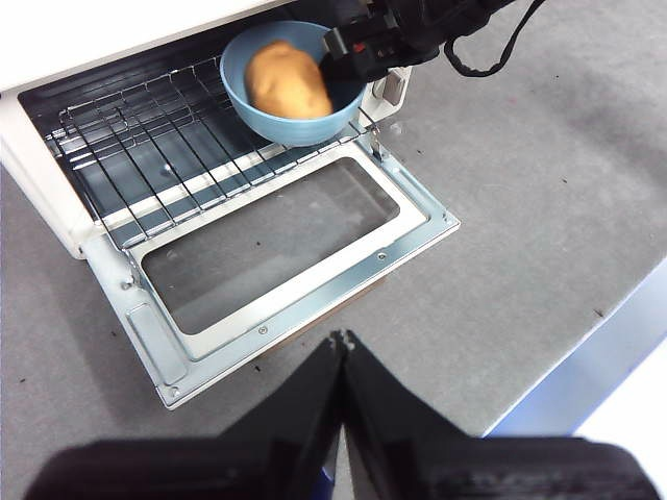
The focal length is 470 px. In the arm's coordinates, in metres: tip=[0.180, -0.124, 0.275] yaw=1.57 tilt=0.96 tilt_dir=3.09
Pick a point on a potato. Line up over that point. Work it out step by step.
Potato: at (287, 79)
Spot straight below the gripper: (321, 499)
Error right in the picture: about -0.036 m
Error up in the picture: about 0.287 m
Picture right, in the arm's axes = (cos(yaw), sin(yaw)) = (cos(1.57), sin(1.57)) = (0.001, 1.000)
Picture up, in the arm's axes = (-sin(yaw), cos(yaw)) = (-1.000, 0.001)
Move = error right * picture right + error up * picture up = -0.036 * (0.001, 1.000) + 0.287 * (-1.000, 0.001) = (-0.287, -0.036) m
Target = tip + move = (0.180, -0.124) + (-0.287, -0.036) = (-0.107, -0.160) m
Distance to move = sqrt((-0.287)^2 + (-0.036)^2) = 0.289 m
Already lined up (within 0.02 m)? 0.289 >= 0.02, so no
